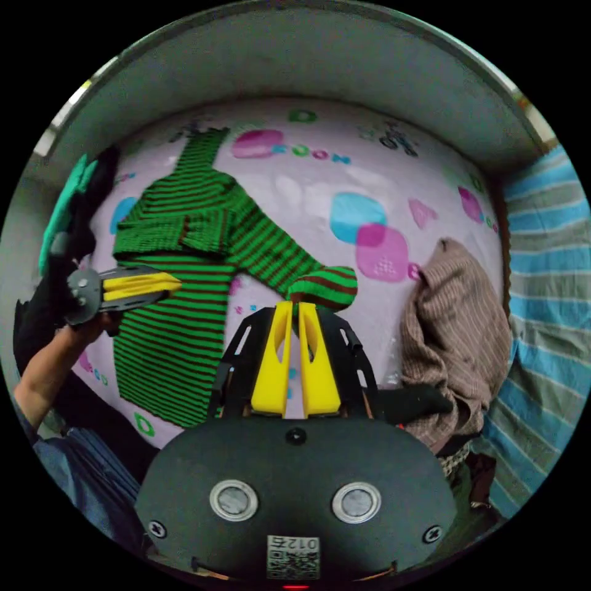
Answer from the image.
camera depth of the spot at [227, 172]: 282 millimeters
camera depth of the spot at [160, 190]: 269 millimeters
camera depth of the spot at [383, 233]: 287 millimeters
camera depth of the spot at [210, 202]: 273 millimeters
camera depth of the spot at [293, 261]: 273 millimeters
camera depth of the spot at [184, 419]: 274 millimeters
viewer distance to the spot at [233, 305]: 283 millimeters
